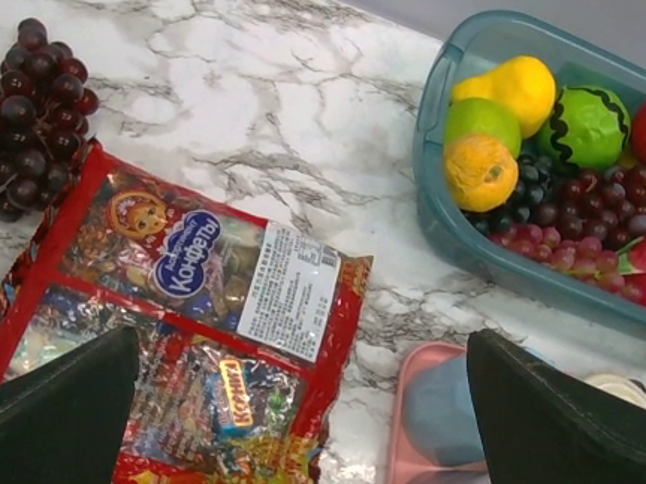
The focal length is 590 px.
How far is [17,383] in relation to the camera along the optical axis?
105mm

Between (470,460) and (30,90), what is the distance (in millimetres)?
404

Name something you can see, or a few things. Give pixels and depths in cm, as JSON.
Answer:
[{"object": "fruit bin", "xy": [501, 32], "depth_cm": 52.6}, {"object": "candy bag", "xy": [195, 309], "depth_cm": 38.3}]

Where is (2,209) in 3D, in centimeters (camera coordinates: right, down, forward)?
(-21.7, -2.2, 39.6)

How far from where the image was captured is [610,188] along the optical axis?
0.51 m

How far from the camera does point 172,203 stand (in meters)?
0.41

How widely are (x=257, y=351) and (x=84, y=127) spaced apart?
215 millimetres

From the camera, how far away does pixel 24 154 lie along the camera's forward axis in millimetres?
386

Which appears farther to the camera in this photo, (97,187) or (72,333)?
(97,187)

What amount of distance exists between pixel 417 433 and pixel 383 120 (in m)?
0.28

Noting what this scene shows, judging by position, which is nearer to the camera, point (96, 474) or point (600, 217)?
point (96, 474)

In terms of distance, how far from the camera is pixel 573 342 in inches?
20.34

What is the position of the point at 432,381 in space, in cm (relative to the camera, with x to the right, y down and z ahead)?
(7.8, 9.9, 41.0)

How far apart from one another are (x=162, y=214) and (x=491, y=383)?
31.6 centimetres

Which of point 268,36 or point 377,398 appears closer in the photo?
point 377,398

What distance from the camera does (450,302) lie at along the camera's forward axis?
1.629ft

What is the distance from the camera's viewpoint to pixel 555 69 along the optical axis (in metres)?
0.55

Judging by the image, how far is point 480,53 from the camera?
1.748 feet
